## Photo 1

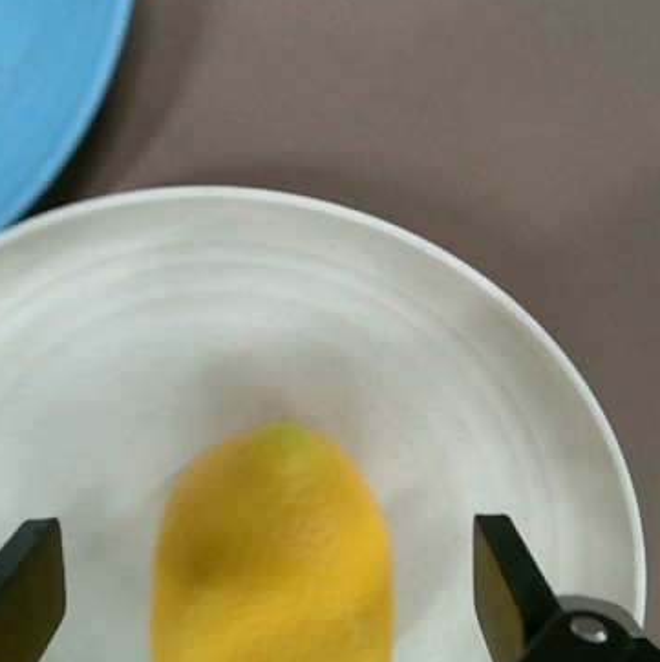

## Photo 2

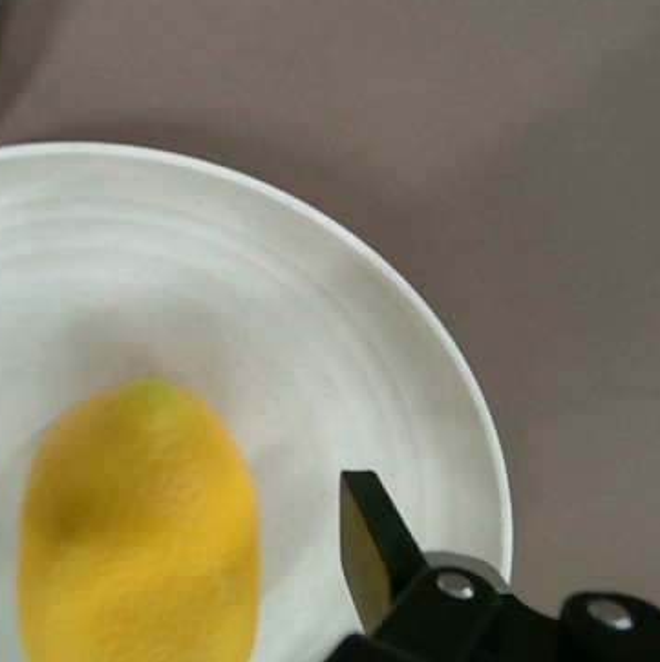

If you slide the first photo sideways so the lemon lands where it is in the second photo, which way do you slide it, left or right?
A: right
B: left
B

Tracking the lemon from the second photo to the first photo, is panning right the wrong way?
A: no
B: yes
A

